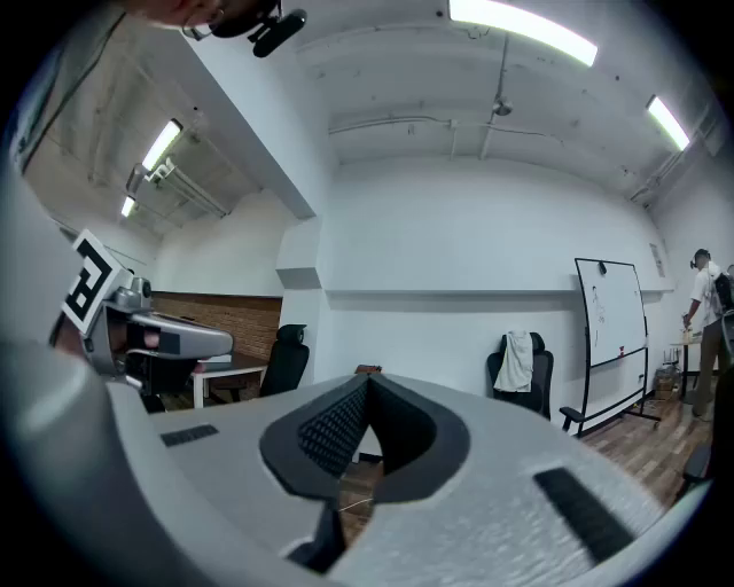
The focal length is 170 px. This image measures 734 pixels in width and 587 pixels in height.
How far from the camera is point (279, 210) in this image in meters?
2.069

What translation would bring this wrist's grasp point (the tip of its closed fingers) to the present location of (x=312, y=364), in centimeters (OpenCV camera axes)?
(-44.0, 55.2, 118.9)

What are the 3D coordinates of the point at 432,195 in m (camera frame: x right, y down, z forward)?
(0.664, -0.959, 1.582)

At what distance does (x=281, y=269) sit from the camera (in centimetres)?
147.2

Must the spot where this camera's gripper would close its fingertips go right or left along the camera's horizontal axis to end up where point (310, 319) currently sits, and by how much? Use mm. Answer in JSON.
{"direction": "left", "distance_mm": 487}

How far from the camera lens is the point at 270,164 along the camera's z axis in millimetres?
1018

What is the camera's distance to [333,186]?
188.4cm

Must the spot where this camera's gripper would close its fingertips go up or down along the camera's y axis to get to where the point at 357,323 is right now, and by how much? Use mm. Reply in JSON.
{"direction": "down", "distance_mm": 261}

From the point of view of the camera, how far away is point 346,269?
1.520 m

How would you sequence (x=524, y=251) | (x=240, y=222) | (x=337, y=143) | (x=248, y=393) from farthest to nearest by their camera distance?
(x=240, y=222), (x=337, y=143), (x=248, y=393), (x=524, y=251)

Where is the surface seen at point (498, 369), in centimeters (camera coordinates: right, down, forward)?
(101.4, 62.8, 108.6)

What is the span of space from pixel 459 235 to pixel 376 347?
1227mm

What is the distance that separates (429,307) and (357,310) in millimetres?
648

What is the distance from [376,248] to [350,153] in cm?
144.4

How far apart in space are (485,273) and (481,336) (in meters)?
0.529

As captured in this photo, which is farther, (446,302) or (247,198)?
(247,198)

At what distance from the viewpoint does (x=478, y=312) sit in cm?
134.6

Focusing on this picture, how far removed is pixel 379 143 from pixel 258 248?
6.402 feet

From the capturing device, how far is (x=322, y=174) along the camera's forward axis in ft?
5.388

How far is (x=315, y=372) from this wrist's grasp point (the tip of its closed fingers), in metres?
1.395

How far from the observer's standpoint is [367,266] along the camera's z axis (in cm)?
148.9

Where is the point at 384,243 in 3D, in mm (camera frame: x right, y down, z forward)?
(152, -411, 1522)

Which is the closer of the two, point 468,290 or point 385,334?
point 468,290

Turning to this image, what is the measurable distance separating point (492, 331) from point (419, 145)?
2.164 metres

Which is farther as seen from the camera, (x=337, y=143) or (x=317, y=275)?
(x=337, y=143)

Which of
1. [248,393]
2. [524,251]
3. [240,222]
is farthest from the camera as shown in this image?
[240,222]

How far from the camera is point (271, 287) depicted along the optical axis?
1693 millimetres
